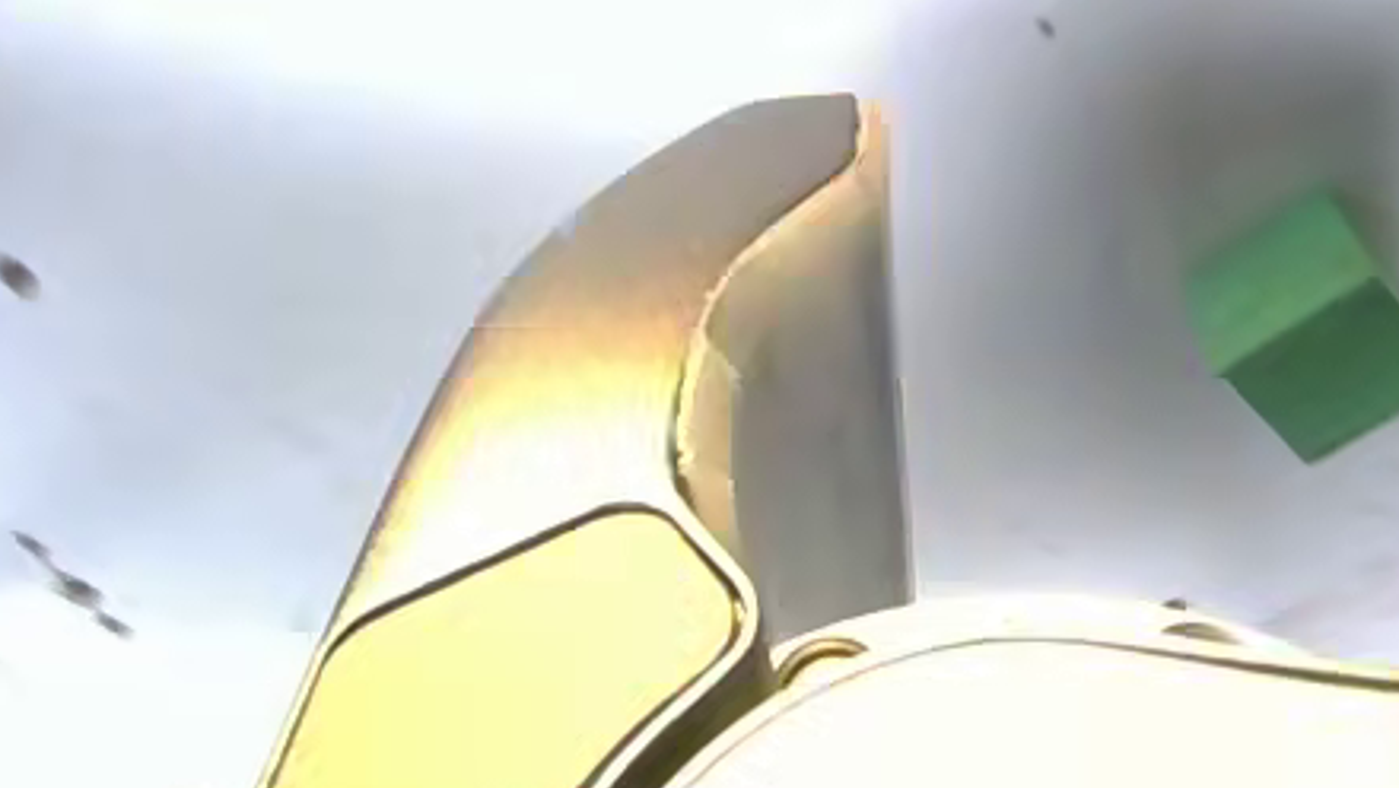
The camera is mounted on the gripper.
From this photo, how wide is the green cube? About 1.7 inches.
